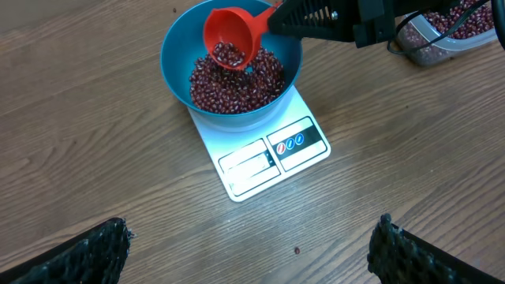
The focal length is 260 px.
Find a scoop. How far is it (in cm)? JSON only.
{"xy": [229, 35], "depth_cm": 28.5}
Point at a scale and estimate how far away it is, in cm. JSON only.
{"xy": [268, 158], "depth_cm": 34.6}
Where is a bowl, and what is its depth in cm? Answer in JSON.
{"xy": [175, 47], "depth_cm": 32.5}
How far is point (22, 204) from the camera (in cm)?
35.1
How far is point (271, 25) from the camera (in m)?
0.24
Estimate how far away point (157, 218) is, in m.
0.34
